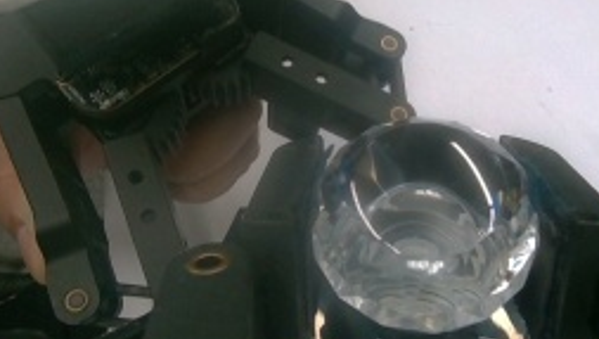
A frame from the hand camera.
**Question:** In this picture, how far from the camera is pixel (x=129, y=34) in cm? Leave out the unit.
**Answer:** 12.6

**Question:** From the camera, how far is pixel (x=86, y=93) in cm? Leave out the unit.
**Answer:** 12.7

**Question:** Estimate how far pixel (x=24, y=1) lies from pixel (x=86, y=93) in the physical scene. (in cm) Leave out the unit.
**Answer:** 4.7

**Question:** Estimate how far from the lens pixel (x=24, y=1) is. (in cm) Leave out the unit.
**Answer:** 8.1

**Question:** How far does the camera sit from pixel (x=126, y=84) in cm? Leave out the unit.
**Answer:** 12.8

